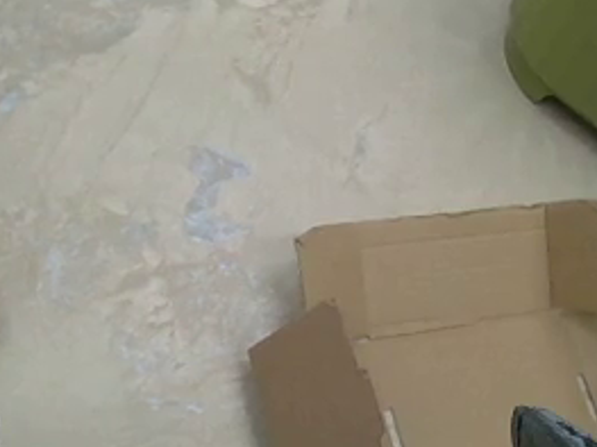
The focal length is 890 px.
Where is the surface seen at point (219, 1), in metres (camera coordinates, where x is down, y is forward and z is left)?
(-0.129, 0.524, 0.046)

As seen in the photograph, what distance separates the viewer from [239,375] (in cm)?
40.8

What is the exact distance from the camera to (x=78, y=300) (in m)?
0.41

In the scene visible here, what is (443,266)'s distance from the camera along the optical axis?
44.3 centimetres

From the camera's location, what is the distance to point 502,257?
0.45 metres

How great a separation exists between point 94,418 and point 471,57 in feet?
1.02

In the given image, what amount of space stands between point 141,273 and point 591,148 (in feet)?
0.90

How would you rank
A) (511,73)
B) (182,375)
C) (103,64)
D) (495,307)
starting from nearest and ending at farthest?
(182,375)
(495,307)
(103,64)
(511,73)

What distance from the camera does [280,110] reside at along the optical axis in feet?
1.61

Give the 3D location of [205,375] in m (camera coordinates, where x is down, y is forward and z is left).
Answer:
(0.070, 0.405, 0.043)

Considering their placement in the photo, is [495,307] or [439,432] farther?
[495,307]

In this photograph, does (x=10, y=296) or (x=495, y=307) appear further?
(x=495, y=307)

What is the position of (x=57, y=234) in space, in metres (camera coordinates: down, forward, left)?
(0.006, 0.426, 0.116)

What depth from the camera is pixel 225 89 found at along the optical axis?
0.49m

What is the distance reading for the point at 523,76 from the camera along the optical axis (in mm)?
527

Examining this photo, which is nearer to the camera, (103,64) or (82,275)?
(82,275)

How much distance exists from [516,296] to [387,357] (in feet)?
0.26

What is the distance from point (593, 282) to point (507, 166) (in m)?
0.10

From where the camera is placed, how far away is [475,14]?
1.844 ft

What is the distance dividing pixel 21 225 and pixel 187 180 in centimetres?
8.5

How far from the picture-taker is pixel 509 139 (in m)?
0.51

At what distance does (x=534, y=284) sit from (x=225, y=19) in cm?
23.0

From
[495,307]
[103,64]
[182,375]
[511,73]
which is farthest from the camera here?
[511,73]
